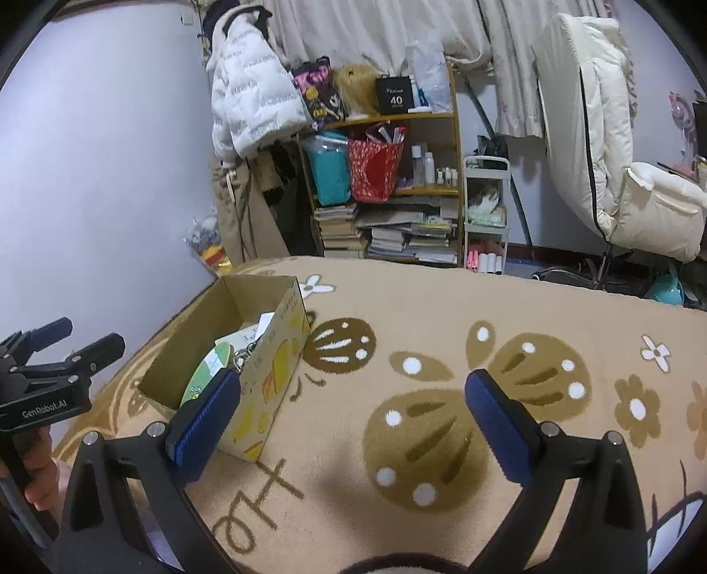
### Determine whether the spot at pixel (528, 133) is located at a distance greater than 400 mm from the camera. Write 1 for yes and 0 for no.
1

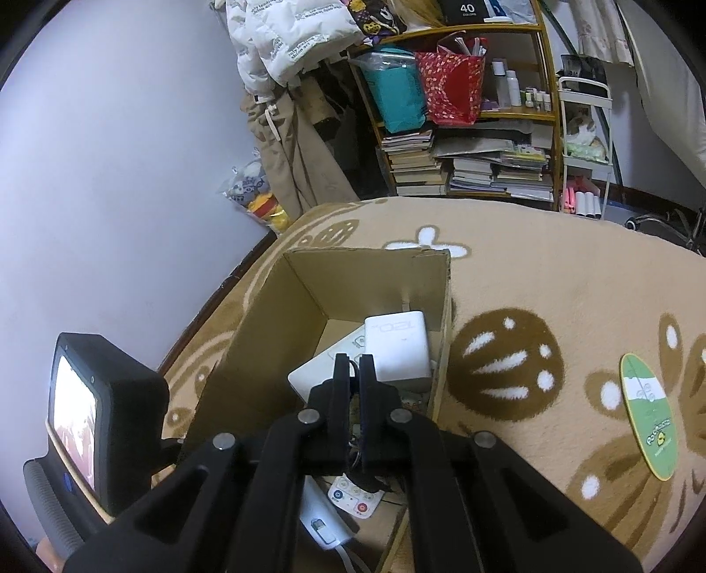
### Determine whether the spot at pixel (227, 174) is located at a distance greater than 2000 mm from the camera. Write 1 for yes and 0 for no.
0

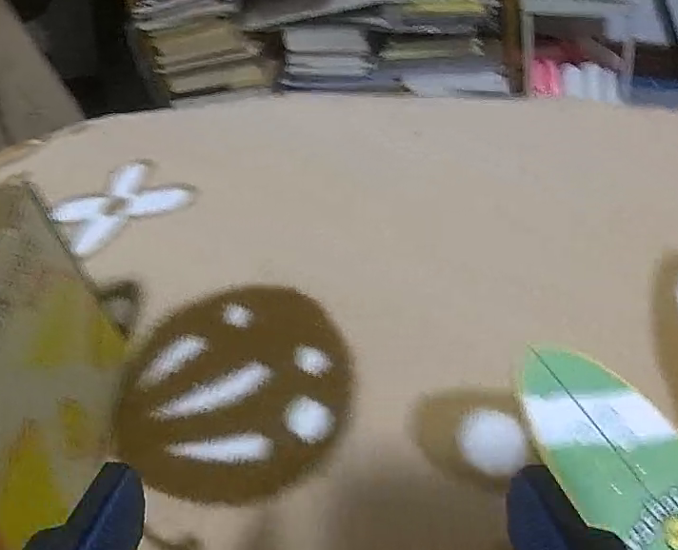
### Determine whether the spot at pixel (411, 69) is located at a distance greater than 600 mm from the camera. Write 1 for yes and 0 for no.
1

